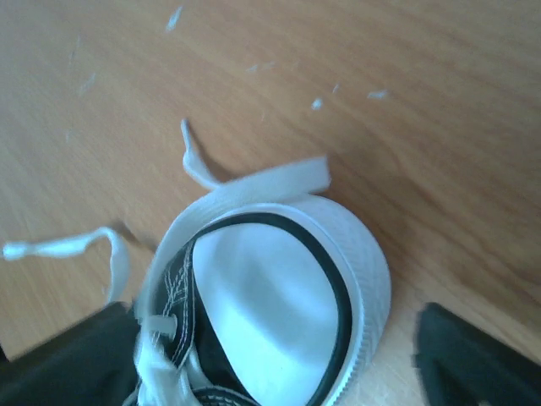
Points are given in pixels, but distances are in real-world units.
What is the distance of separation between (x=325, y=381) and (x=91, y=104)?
217 millimetres

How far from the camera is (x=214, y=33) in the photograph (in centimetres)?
16.3

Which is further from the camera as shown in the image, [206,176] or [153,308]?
[206,176]

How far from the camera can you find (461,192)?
110 millimetres

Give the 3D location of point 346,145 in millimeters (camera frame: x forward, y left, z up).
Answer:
(130, -30, 22)

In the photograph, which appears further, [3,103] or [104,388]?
[3,103]

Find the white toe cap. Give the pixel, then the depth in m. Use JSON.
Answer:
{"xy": [279, 296], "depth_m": 0.100}

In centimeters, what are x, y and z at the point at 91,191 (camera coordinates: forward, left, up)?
(22.1, 12.1, 0.7)

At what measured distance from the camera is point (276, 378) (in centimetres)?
10.1

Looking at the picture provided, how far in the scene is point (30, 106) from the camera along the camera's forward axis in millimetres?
263

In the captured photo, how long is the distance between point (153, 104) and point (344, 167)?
0.119 meters

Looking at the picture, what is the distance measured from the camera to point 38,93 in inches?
10.04

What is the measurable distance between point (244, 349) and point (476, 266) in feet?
0.265

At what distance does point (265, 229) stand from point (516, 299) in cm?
8.2

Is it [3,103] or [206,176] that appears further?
[3,103]

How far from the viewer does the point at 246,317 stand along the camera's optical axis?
10.6 centimetres

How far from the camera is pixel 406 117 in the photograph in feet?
0.389

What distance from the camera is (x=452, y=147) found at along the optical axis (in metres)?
0.111
